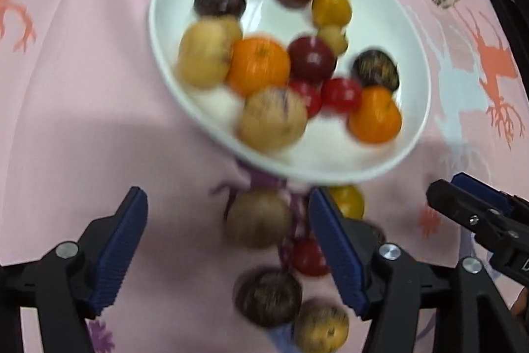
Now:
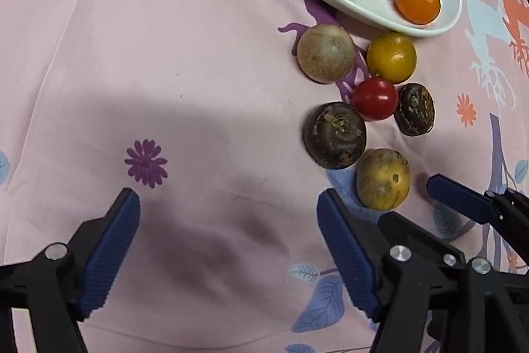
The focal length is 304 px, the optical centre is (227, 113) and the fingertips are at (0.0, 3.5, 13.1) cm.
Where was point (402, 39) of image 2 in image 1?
[349, 191]
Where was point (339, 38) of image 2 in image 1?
[271, 212]
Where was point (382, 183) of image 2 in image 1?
[315, 342]
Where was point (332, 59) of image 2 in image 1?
[263, 234]
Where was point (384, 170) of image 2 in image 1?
[318, 330]
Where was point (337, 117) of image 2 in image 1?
[270, 290]
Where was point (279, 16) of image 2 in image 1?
[209, 174]
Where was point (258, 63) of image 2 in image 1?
[188, 235]
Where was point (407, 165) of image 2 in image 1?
[345, 318]
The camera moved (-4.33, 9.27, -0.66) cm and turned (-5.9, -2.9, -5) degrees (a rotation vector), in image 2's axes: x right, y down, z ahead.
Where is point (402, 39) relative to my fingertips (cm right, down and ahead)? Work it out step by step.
Same point in image 1: (349, 191)
Lens distortion: too large to triangulate
Depth by eye ≈ 18.9 cm
Right of the camera ≈ 12.7 cm
Down from the camera ≈ -5.3 cm
From the fingertips = (right, down, depth) − fingertips = (12.7, -5.3, 18.9) − (0.0, 3.5, 13.1) = (12.7, -8.8, 5.8) cm
Would the fingertips close on that exact spot? no
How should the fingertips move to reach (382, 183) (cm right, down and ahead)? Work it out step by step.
Same point in image 1: (315, 342)
Lens distortion: too large to triangulate
Depth by eye ≈ 16.6 cm
Right of the camera ≈ 9.6 cm
Down from the camera ≈ 4.3 cm
From the fingertips = (right, down, depth) − fingertips = (9.6, 4.3, 16.6) − (0.0, 3.5, 13.1) = (9.6, 0.8, 3.5) cm
Would the fingertips close on that exact spot? no
